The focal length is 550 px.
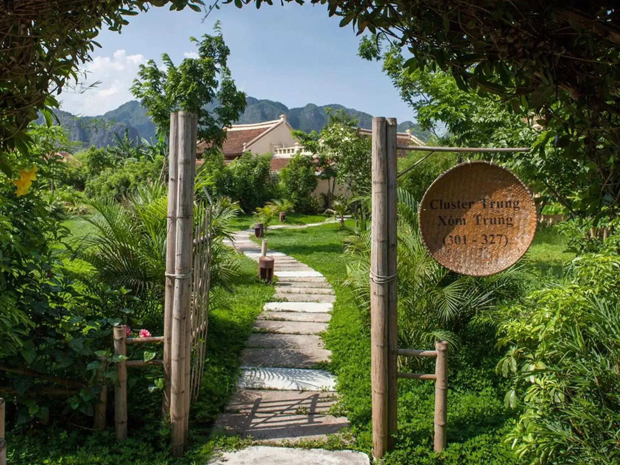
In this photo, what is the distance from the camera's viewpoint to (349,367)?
17.2ft

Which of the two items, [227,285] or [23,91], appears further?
[227,285]

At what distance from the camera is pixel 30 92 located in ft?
5.86

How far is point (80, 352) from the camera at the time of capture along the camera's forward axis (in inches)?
141

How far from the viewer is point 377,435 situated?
365 centimetres

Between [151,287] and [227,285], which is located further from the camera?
[227,285]

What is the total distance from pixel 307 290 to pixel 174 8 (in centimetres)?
738

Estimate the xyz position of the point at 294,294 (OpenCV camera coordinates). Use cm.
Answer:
(-25, 98, 869)

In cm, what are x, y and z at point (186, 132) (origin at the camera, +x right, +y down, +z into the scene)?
(-80, -65, 358)

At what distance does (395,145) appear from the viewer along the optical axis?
3.67 meters

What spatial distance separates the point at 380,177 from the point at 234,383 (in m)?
2.37

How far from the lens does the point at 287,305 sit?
7.92 meters

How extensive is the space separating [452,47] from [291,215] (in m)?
22.2

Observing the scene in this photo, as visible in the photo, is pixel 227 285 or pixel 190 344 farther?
pixel 227 285

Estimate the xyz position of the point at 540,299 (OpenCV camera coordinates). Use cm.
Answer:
(145, 42, 352)

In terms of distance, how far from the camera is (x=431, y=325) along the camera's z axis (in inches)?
212

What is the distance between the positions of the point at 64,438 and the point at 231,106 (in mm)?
11045

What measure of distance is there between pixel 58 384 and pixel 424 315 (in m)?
3.31

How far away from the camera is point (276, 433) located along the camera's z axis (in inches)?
157

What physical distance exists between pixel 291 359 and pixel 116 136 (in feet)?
71.4

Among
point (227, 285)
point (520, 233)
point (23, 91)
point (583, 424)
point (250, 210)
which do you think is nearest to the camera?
point (23, 91)

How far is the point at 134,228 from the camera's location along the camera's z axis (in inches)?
210

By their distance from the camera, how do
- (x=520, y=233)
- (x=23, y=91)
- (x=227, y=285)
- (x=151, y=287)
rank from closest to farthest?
(x=23, y=91)
(x=520, y=233)
(x=151, y=287)
(x=227, y=285)
